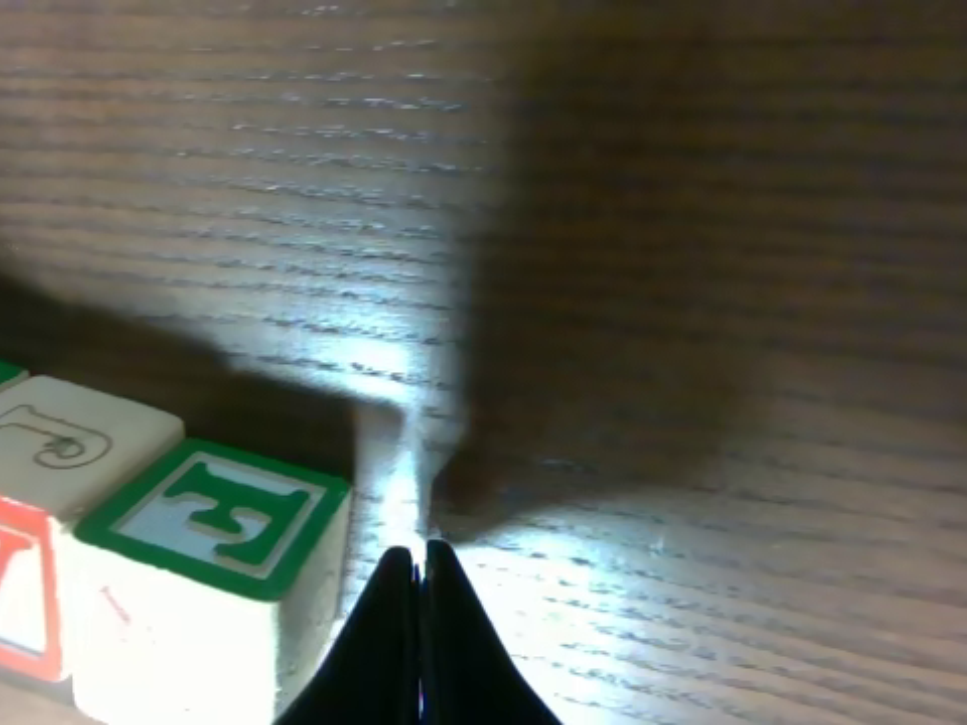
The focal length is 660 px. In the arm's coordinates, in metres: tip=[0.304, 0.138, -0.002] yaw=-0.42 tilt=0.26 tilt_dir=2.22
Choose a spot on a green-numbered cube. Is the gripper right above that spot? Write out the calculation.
Green-numbered cube: at (212, 542)
Going straight down, the gripper lands at: (419, 556)
Gap right in the image ~ -0.023 m
Gap up in the image ~ 0.013 m
Image right, in the arm's axes = (cos(yaw), sin(yaw)) = (cos(-0.42), sin(-0.42)) = (0.913, -0.408)
Image up, in the arm's axes = (-sin(yaw), cos(yaw)) = (0.408, 0.913)
Move = gap right * image right + gap up * image up = -0.023 * (0.913, -0.408) + 0.013 * (0.408, 0.913) = (-0.016, 0.021) m
New position = tip + move = (0.304, 0.138) + (-0.016, 0.021) = (0.288, 0.159) m
Distance to move = sqrt((-0.016)**2 + 0.021**2) = 0.026 m
Lined up (within 0.02 m)? 0.026 >= 0.02, so no
